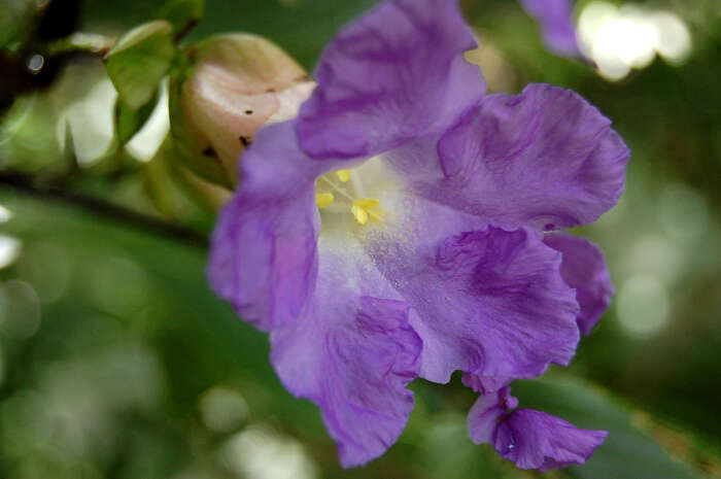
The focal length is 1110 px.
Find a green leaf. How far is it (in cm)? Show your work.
Location: (140, 62)
Edge pixels: (123, 100), (161, 20)
Apparent size = sqrt((161 - 123)^2 + (100 - 20)^2) = 89 px
Real size: about 1.3 cm
Depth = focal length * real size / apparent size = 1110 * 1.3 / 89 = 16.2 cm
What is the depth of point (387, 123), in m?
0.14
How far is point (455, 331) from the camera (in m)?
0.14
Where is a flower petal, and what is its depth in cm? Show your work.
Location: (351, 357)
Edge pixels: (337, 257), (368, 460)
Apparent size = sqrt((368 - 337)^2 + (460 - 257)^2) = 205 px
Real size: about 2.6 cm
Depth = focal length * real size / apparent size = 1110 * 2.6 / 205 = 14.1 cm
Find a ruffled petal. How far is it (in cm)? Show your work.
Location: (524, 161)
Edge pixels: (395, 167), (627, 157)
Apparent size = sqrt((627 - 395)^2 + (167 - 157)^2) = 232 px
Real size: about 3.0 cm
Depth = focal length * real size / apparent size = 1110 * 3.0 / 232 = 14.4 cm
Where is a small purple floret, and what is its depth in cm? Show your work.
Location: (529, 434)
Edge pixels: (469, 414), (591, 453)
Apparent size = sqrt((591 - 469)^2 + (453 - 414)^2) = 128 px
Real size: about 1.6 cm
Depth = focal length * real size / apparent size = 1110 * 1.6 / 128 = 13.9 cm
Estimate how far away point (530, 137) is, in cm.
14.1
